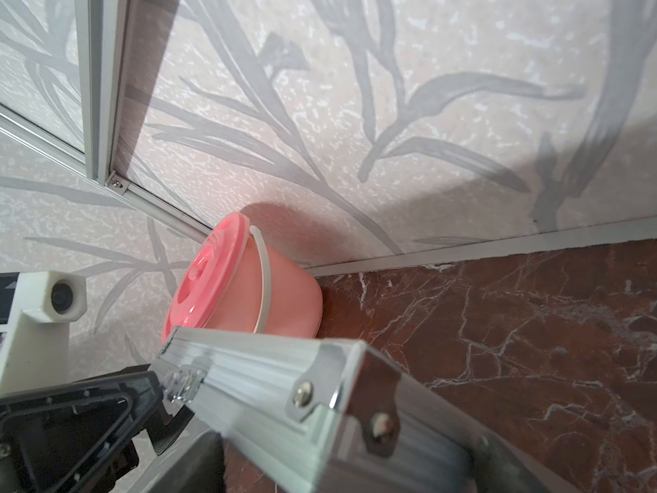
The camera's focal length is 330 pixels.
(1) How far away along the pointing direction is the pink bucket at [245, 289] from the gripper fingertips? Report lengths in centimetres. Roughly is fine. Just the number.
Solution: 31
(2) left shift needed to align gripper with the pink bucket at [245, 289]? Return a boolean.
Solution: True
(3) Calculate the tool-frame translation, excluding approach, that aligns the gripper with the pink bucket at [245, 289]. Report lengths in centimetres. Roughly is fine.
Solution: 13 left, then 14 down
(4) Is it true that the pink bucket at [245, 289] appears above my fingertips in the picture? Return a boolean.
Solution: True
